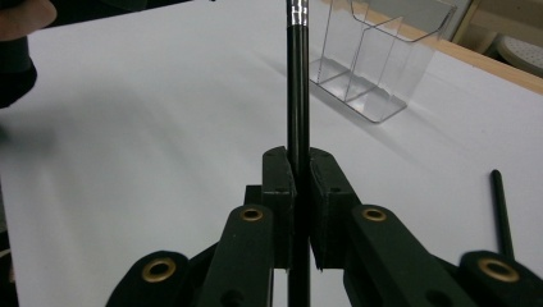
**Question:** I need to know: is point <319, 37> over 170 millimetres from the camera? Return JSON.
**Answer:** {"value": true}

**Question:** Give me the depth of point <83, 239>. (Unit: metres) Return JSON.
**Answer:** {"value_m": 0.187}

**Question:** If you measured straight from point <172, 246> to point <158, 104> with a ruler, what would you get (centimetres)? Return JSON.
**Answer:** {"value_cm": 16.2}

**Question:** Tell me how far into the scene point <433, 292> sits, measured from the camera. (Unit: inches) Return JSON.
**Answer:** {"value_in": 1.7}

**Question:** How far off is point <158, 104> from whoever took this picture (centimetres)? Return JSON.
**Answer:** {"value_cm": 28.9}

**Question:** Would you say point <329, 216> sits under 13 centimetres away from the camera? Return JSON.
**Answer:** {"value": true}

